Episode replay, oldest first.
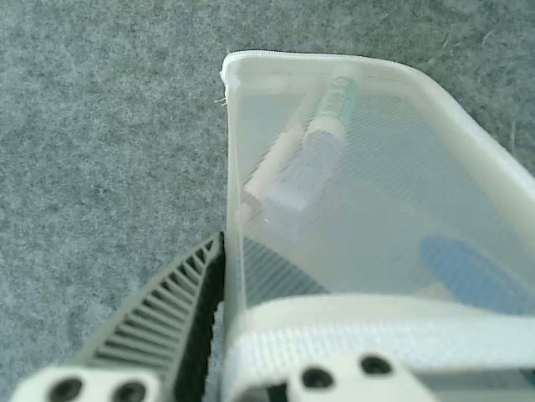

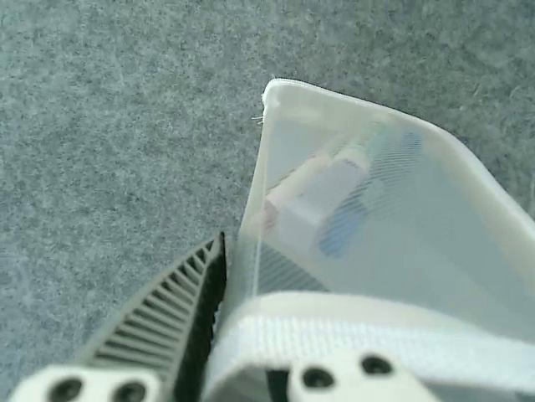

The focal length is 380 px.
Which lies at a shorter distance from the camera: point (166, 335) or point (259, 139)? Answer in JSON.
{"result": "point (166, 335)"}
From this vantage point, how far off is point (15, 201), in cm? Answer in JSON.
{"result_cm": 22.5}
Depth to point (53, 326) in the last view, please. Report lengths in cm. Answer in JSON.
{"result_cm": 22.9}
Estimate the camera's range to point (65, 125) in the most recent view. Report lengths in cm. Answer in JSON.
{"result_cm": 22.7}
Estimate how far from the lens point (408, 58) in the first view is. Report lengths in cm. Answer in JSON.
{"result_cm": 23.6}
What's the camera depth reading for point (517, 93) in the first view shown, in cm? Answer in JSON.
{"result_cm": 24.0}
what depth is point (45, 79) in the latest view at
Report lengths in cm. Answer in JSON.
{"result_cm": 22.7}
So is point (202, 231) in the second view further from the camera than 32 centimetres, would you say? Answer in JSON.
{"result": false}
